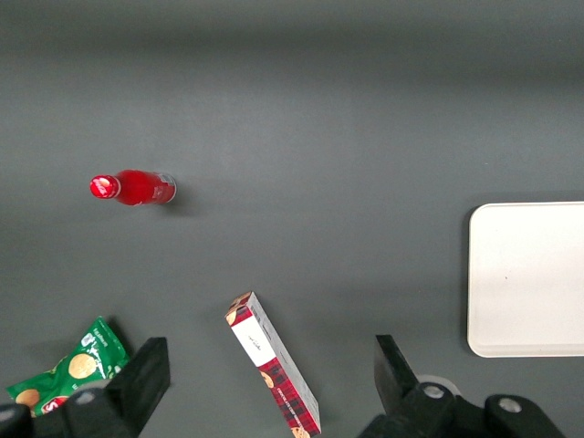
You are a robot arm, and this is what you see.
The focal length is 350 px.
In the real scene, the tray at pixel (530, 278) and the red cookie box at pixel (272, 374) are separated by 45.9 cm, point to point.
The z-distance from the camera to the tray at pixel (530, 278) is 59.6 cm.
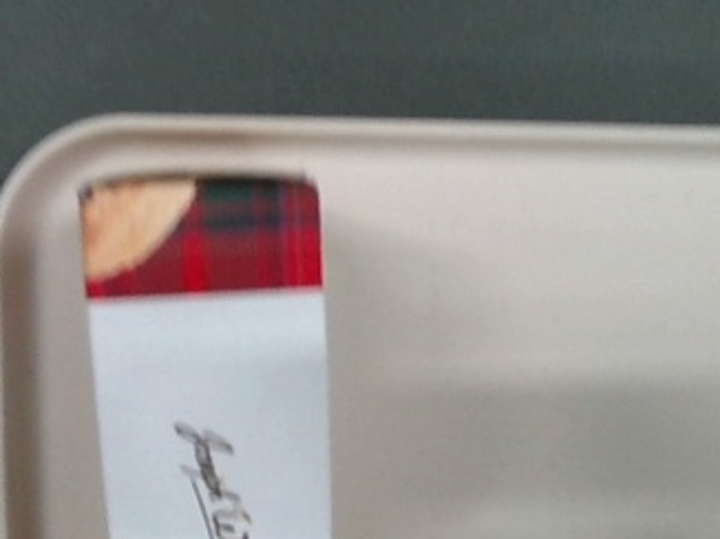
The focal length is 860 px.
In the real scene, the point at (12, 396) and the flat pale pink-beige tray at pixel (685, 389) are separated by 17.2 cm, point to point.
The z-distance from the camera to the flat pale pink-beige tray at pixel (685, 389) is 23.0 cm.
